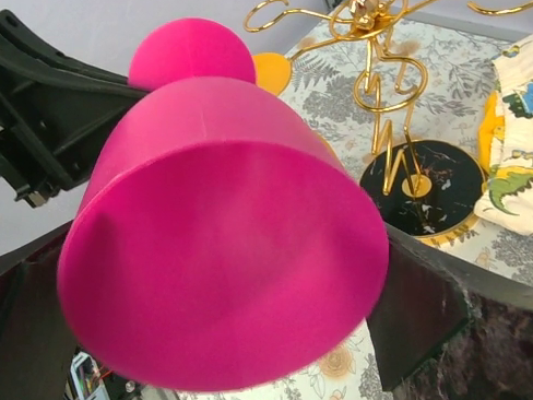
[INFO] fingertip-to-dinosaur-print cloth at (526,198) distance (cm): 42.7
